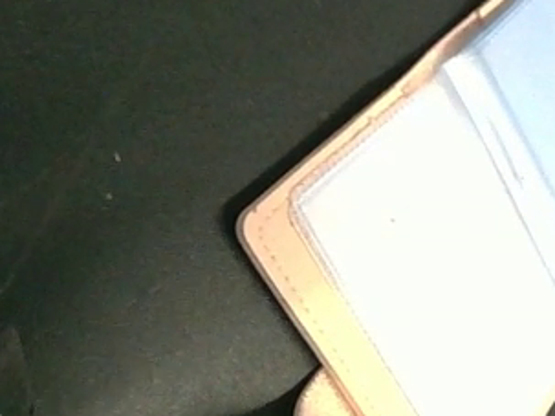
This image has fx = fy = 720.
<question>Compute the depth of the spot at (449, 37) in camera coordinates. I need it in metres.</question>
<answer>About 0.196 m.</answer>
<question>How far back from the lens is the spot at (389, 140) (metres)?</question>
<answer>About 0.177 m.</answer>
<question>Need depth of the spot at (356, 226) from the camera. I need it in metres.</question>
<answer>About 0.171 m.</answer>
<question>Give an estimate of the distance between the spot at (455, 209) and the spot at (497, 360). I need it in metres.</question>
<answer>About 0.043 m.</answer>
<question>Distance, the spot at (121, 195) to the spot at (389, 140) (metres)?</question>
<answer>About 0.067 m.</answer>
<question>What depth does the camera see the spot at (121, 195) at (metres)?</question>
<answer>About 0.146 m.</answer>
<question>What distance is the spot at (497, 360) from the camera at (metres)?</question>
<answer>About 0.195 m.</answer>
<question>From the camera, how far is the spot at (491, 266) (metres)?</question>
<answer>About 0.195 m.</answer>
